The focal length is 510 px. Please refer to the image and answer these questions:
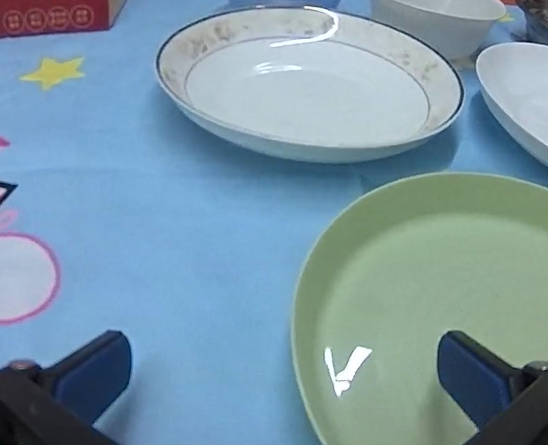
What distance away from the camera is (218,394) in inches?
6.36

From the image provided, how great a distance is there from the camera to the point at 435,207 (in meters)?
0.225

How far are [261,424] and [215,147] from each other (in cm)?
14.9

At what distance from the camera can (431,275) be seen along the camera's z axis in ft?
0.669

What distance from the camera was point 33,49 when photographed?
34.1 centimetres

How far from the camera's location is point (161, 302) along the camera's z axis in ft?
0.614

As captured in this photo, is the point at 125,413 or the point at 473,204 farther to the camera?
the point at 473,204

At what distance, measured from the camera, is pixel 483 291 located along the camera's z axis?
19.8 cm

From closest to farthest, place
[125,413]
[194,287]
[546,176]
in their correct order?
[125,413] → [194,287] → [546,176]

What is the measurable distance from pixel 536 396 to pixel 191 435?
10.6 centimetres

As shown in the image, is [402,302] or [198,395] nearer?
[198,395]

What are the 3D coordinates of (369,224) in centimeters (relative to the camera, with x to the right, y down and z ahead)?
(3.9, 0.1, 21.0)

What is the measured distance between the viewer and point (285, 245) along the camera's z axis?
0.700ft

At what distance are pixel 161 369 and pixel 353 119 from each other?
180 millimetres

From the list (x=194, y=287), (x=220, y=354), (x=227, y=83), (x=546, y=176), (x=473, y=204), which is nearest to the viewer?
(x=220, y=354)

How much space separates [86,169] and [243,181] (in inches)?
3.09

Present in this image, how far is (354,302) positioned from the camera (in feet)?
0.629

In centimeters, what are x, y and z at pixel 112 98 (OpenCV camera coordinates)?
(-9.8, -7.4, 29.2)

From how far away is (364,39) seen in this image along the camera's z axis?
333 millimetres

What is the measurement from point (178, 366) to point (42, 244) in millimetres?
84

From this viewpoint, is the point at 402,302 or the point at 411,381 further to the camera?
the point at 402,302

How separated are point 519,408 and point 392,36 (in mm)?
295

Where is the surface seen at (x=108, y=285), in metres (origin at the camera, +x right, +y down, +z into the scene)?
(-0.064, 0.024, 0.191)
